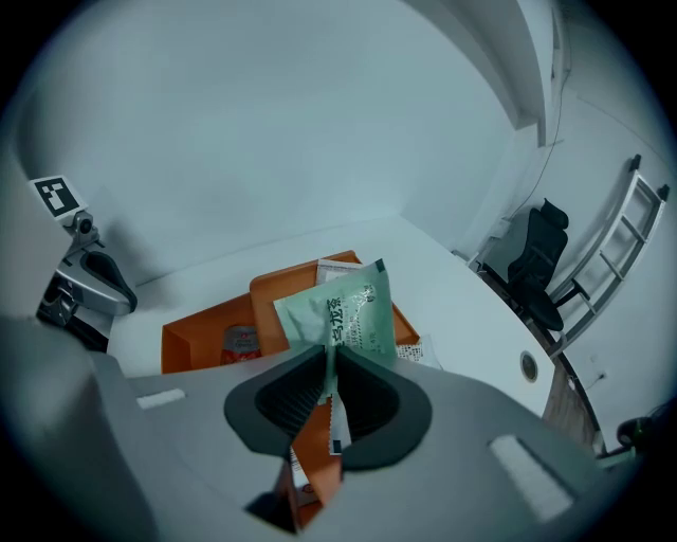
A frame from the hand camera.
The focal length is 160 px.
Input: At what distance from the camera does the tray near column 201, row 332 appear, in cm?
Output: 17.0 cm
